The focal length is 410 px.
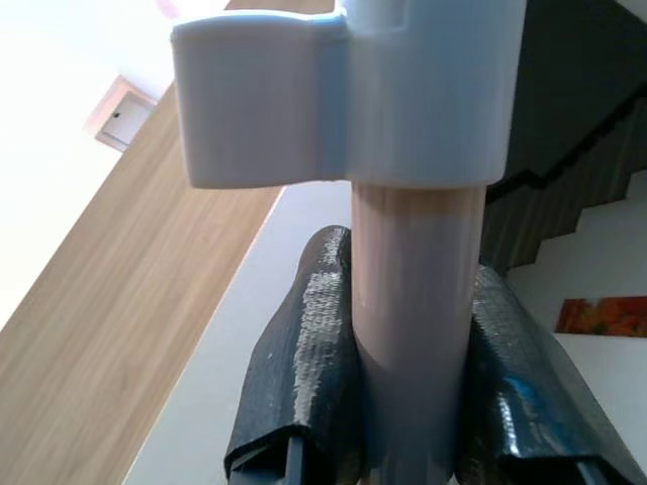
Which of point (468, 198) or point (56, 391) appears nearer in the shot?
point (468, 198)

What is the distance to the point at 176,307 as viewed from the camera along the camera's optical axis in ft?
3.37

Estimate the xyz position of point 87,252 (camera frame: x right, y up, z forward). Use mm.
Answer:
(-593, -34, 1025)

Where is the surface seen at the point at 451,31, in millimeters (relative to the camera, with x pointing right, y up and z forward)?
(18, 29, 57)

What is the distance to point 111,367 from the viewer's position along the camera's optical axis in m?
0.97

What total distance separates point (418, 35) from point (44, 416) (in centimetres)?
115.9

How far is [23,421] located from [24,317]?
23.2cm

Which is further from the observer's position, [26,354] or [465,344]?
[26,354]

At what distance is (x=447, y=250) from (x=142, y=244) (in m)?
1.10

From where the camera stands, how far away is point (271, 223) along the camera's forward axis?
748mm

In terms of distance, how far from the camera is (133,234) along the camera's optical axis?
3.446ft

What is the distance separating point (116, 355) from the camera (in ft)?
3.20

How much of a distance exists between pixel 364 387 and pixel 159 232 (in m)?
1.09

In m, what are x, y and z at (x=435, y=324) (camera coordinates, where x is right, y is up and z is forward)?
(0.015, -0.012, 0.057)

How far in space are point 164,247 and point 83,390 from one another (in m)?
0.38

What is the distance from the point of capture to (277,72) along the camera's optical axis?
6.4cm

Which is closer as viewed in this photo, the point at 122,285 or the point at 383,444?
the point at 383,444

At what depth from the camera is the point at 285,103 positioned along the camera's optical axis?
2.56 inches

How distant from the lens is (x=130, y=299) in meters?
1.01

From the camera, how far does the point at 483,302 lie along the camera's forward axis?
2.59 inches

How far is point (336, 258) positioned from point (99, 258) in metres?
1.11
